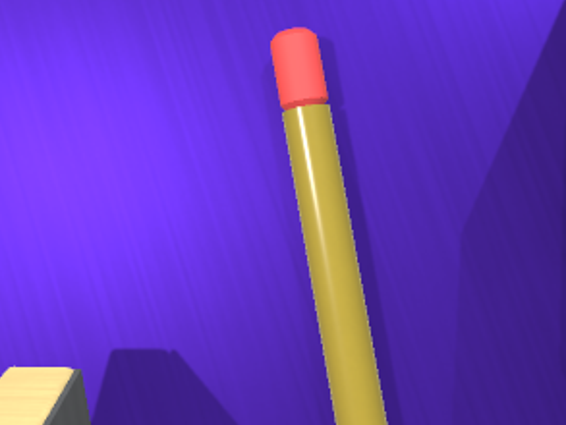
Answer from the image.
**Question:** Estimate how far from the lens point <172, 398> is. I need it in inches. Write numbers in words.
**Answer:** Four inches

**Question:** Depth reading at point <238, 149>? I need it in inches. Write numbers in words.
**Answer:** Four inches

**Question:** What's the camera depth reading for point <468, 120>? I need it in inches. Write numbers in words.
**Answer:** Three inches

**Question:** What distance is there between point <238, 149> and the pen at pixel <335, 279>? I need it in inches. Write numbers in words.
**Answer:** One inch

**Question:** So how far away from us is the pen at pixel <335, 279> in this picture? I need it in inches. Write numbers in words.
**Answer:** Three inches

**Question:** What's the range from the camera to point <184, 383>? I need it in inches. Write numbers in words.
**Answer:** Four inches

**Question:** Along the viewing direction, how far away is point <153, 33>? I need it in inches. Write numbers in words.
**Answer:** Four inches

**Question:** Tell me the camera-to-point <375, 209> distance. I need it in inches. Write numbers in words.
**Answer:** Four inches

